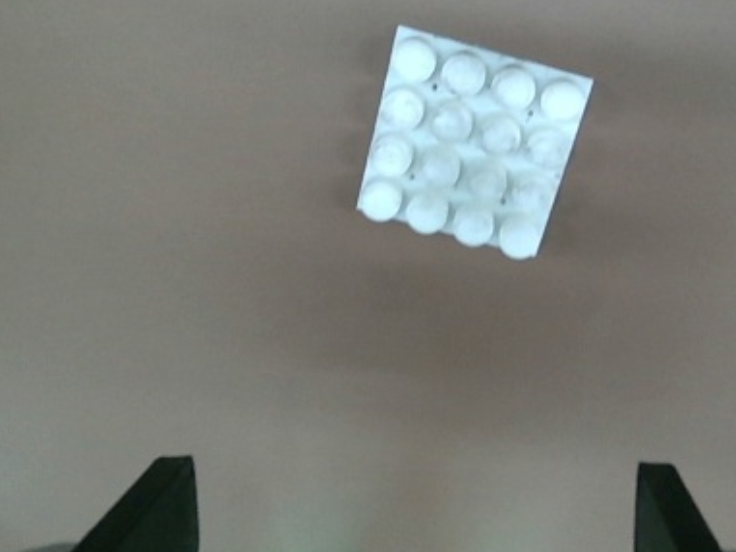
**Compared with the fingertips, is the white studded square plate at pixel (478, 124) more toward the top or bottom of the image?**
Top

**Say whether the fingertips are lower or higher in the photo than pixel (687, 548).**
Higher

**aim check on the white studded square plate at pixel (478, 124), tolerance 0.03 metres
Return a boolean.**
False

